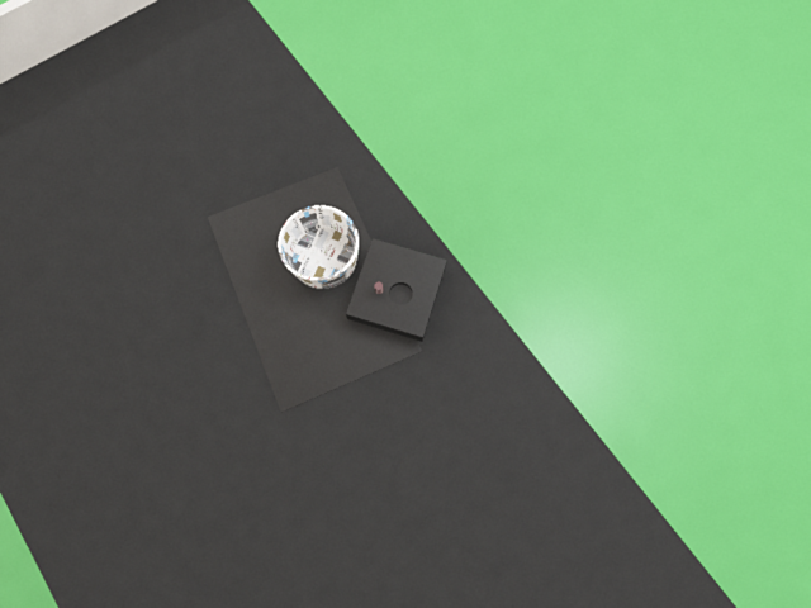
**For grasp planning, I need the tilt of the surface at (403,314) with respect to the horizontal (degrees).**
0 degrees

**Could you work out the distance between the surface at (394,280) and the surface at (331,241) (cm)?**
13.5 cm

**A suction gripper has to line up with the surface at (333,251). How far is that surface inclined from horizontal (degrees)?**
0 degrees

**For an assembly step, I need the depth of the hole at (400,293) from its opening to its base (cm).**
1.0 cm

